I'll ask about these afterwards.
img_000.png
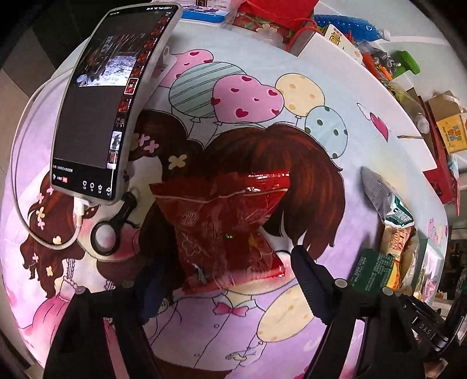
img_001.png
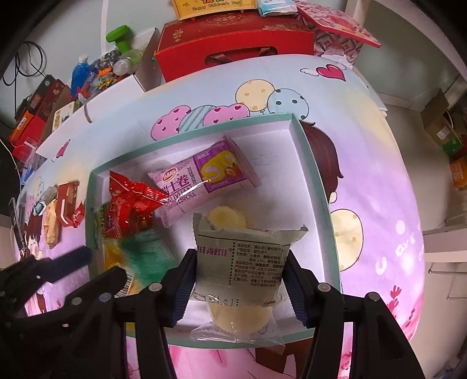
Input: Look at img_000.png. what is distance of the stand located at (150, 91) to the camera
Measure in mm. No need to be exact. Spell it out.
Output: one hundred nineteen millimetres
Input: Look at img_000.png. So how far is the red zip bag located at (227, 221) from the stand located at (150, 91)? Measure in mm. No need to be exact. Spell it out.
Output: one hundred twenty-four millimetres
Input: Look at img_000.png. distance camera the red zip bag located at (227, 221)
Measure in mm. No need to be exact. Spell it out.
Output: eighty-nine millimetres
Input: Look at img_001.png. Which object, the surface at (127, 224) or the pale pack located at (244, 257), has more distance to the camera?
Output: the surface at (127, 224)
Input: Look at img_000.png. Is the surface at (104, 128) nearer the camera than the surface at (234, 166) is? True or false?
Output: true
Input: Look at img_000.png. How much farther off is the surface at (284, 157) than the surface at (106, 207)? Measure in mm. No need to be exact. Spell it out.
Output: thirty-two millimetres
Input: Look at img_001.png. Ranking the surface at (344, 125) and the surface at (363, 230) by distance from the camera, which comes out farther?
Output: the surface at (344, 125)
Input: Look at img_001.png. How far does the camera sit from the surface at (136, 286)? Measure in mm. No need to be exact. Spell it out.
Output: one hundred forty-nine millimetres
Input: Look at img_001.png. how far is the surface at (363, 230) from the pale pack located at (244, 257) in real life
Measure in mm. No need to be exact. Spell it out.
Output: one hundred fifty-two millimetres
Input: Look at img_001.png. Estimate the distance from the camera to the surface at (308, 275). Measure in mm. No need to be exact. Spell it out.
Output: eighty-four millimetres
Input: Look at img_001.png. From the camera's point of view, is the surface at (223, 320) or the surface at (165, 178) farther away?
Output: the surface at (165, 178)
